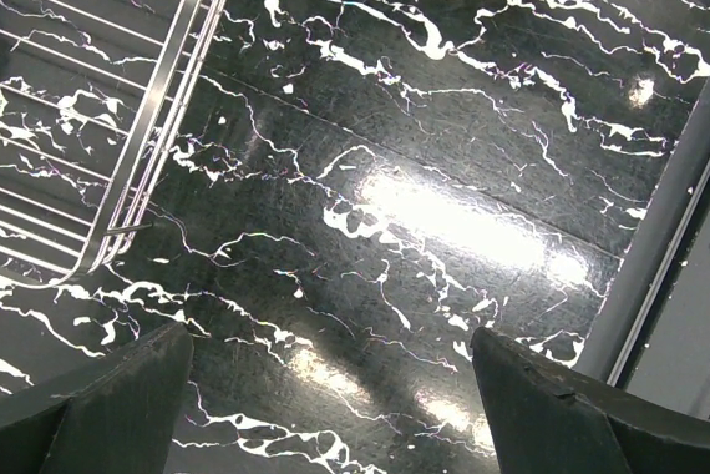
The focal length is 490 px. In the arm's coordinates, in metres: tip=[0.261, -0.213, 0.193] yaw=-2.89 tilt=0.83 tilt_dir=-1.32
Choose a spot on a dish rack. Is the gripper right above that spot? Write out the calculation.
Dish rack: pixel (34, 215)
Where the gripper would land: (332, 288)
Gap right in the picture ≈ -0.203 m
Gap up in the picture ≈ 0.046 m
Picture right, in the arm's axes = (cos(yaw), sin(yaw)) = (cos(-2.89), sin(-2.89)) = (-0.969, -0.249)
Picture up, in the arm's axes = (-sin(yaw), cos(yaw)) = (0.249, -0.969)
Move = gap right × picture right + gap up × picture up = -0.203 × (-0.969, -0.249) + 0.046 × (0.249, -0.969) = (0.208, 0.006) m
Target = tip + move = (0.261, -0.213) + (0.208, 0.006) = (0.469, -0.207) m
Distance to move = √(0.208² + 0.006²) = 0.208 m
Lined up (within 0.02 m)? 0.208 ≥ 0.02, so no
